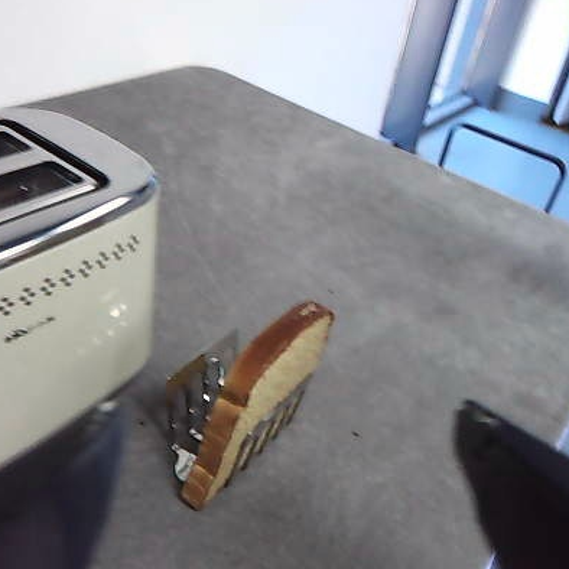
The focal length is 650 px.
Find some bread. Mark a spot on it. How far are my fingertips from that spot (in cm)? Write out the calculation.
Where the fingertips would meet: at (297, 450), depth ~ 12.3 cm
Bread: at (260, 393), depth ~ 39.9 cm
Ahead = object depth - fingertip depth = 39.9 - 12.3 = 27.6 cm
Right of the fingertips ~ -2.0 cm
Down from the fingertips ~ 3.2 cm
Distance = sqrt(ahead**2 + right**2 + down**2) = sqrt(27.6**2 + (-2.0)**2 + 3.2**2) = 27.9 cm
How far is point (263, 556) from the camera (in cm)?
42.2
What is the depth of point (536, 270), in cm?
75.6
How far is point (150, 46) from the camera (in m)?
1.067
